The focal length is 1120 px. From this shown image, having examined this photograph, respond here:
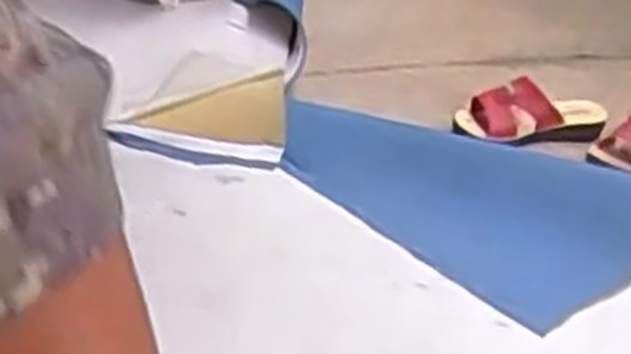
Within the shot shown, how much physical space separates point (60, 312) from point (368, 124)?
4.106 ft

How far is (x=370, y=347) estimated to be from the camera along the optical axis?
1212 mm

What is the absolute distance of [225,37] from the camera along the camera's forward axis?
1.723 metres

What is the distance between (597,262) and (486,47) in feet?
1.908

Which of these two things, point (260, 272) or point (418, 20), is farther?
point (418, 20)

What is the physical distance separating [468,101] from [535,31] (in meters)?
0.269

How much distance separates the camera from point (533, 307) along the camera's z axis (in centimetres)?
127.9

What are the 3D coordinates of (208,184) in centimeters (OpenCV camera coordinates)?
(-13.4, 0.9, 140.1)

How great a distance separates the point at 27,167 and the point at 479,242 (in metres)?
1.102

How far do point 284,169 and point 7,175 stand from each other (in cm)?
119.8

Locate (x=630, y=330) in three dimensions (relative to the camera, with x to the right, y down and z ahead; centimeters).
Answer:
(33.7, 16.4, 123.8)

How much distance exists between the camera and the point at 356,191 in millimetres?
1415

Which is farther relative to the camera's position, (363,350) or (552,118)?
(552,118)

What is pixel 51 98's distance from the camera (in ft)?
0.908

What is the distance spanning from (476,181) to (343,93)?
0.361 m

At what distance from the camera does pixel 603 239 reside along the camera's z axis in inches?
52.19

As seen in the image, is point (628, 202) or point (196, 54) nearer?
point (628, 202)

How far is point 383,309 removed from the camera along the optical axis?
1258 mm

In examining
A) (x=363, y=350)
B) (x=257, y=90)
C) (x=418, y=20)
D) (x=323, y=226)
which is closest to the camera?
(x=363, y=350)

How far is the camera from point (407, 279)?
1300mm

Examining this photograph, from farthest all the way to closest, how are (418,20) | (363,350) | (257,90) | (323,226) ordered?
(418,20), (257,90), (323,226), (363,350)

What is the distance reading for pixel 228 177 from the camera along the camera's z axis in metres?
1.421

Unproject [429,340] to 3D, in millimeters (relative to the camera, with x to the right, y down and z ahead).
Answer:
(122, 175, 1228)
